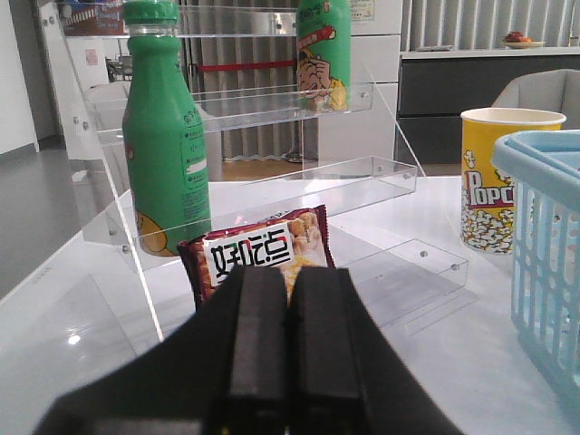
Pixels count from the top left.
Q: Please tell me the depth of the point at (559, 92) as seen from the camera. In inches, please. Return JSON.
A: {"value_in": 62.1}
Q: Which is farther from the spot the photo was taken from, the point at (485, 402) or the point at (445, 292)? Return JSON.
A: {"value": "point at (445, 292)"}
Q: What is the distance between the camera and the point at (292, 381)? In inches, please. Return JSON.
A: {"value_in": 2.9}
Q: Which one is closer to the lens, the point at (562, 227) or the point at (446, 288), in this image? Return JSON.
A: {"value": "point at (562, 227)"}
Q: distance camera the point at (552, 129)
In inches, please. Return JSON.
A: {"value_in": 20.4}
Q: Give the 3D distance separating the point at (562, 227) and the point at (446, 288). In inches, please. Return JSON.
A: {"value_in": 8.4}
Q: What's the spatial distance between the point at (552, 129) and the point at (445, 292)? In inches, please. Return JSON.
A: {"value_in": 8.9}
